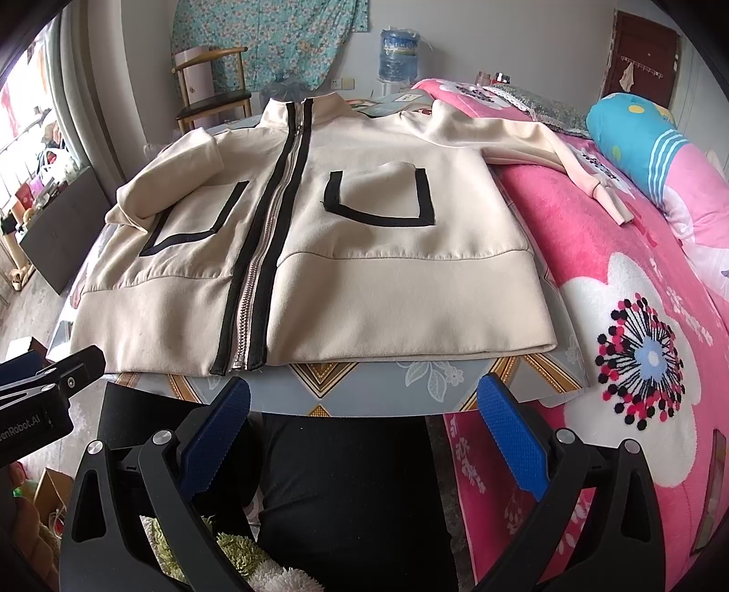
The pink bed near <592, 283> is at a depth of 22 cm.
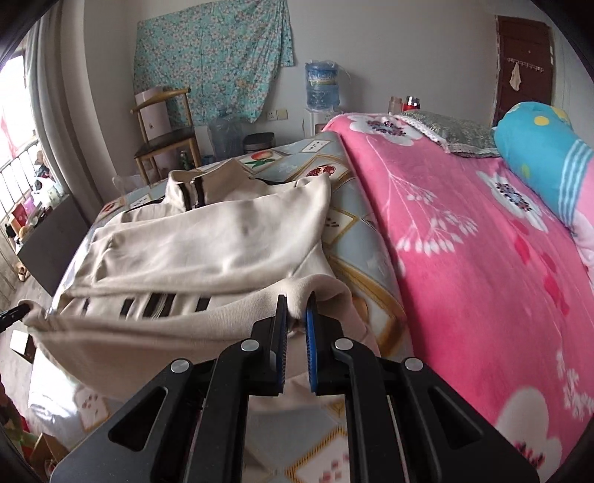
The pink blanket near <464, 242> is at a depth of 25 cm.
